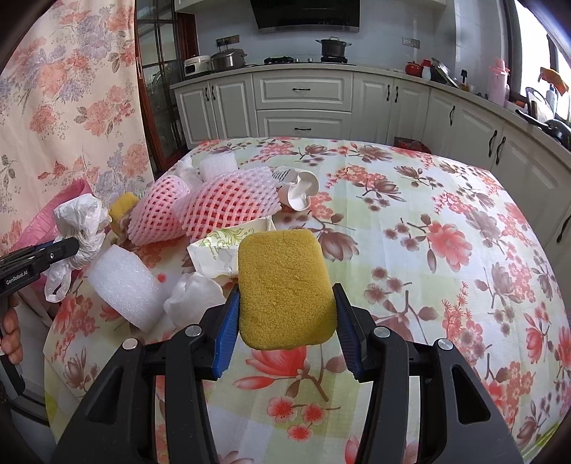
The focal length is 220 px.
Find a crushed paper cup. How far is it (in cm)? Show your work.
Location: (298, 186)
Opposite edges: (290, 207), (298, 169)
Span in the image = √((298 - 290)² + (207 - 169)²) = 39 px
Actual span ≈ 4.7 cm
Distance = focal length · actual span / span in the image = 220 · 4.7 / 39 = 26.5 cm
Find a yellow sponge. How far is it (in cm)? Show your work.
Location: (286, 293)
Opposite edges: (240, 292), (331, 286)
Span in the image = √((331 - 240)² + (292 - 286)²) = 91 px
Actual span ≈ 4.7 cm
Distance = focal length · actual span / span in the image = 220 · 4.7 / 91 = 11.4 cm
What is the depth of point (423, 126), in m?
1.277
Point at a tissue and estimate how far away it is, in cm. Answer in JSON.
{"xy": [195, 293], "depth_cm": 14.9}
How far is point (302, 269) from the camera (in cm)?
11.5
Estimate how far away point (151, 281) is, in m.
0.171
